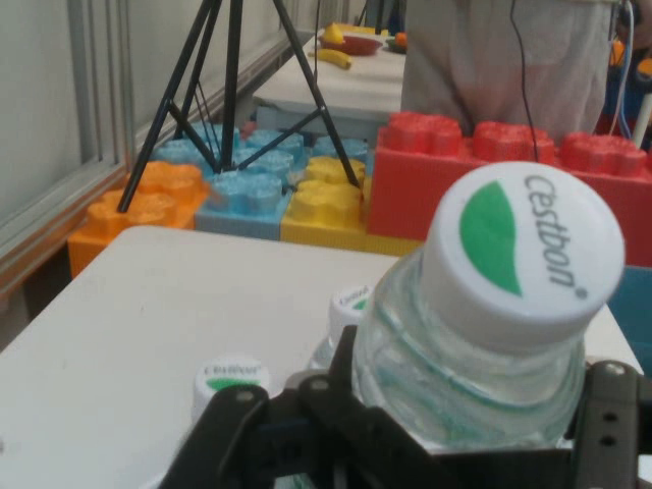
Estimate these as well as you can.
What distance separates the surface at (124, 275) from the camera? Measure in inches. approx. 26.9 in
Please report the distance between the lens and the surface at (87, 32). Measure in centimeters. approx. 100.5 cm
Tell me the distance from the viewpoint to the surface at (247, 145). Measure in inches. approx. 52.9 in
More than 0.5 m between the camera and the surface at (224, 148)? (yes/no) yes
